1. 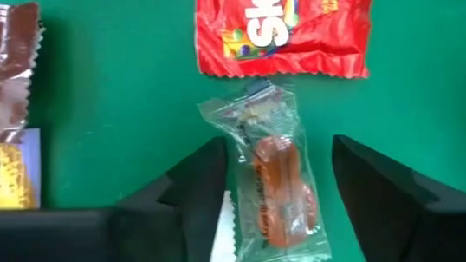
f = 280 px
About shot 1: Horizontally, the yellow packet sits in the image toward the left.
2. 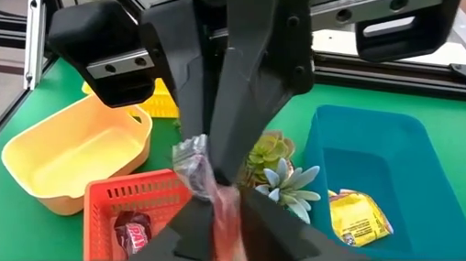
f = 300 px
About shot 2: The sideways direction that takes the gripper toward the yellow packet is right.
